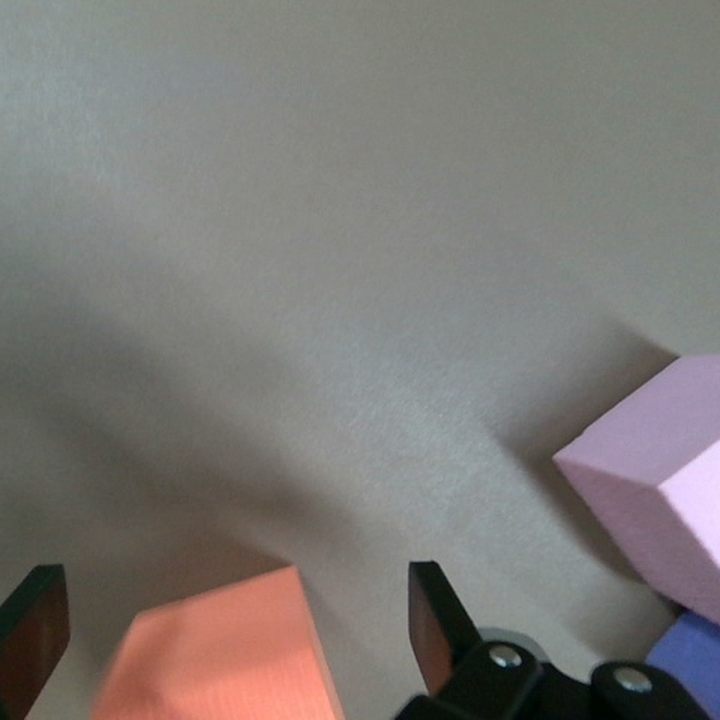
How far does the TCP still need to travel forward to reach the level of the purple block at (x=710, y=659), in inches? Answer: Around 0.6 in to go.
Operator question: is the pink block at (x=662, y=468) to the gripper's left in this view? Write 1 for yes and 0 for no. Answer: 0
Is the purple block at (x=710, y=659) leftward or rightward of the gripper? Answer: That's right.
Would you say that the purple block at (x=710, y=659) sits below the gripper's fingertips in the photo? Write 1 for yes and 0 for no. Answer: 1.
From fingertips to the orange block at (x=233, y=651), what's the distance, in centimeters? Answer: 2.3 cm in a straight line.
